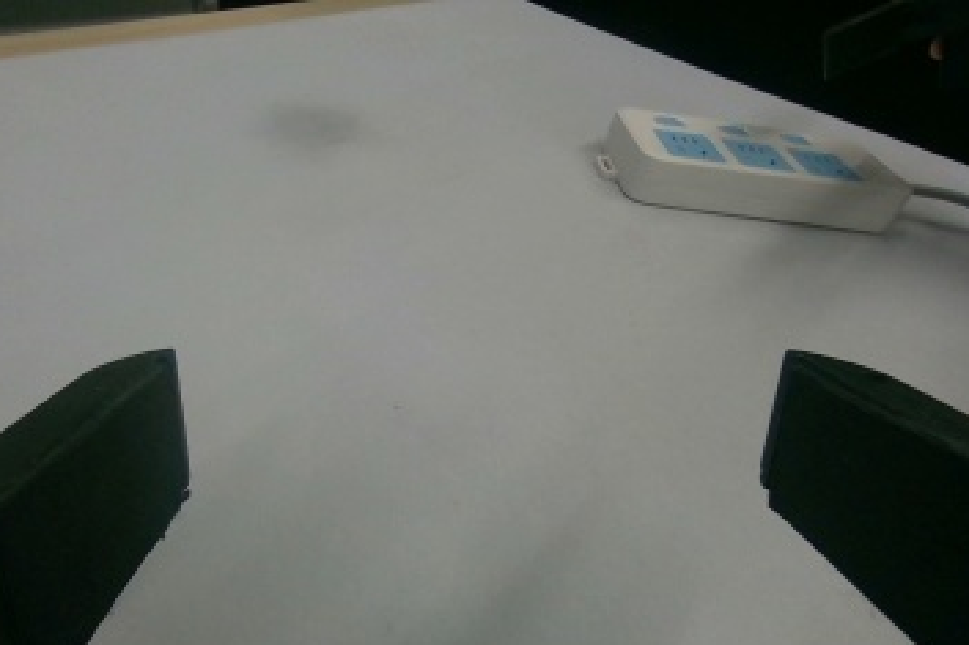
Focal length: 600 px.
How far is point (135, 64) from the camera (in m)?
0.373
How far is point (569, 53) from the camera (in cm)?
51.7
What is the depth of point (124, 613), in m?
0.147
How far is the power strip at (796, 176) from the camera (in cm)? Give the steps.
Real size ~ 17.2 cm
Edges: (606, 151), (910, 192)
Size in pixels = sqrt((910 - 606)**2 + (192 - 151)**2) = 307 px
Distance = focal length * real size / size in pixels = 600 * 17.2 / 307 = 33.6 cm
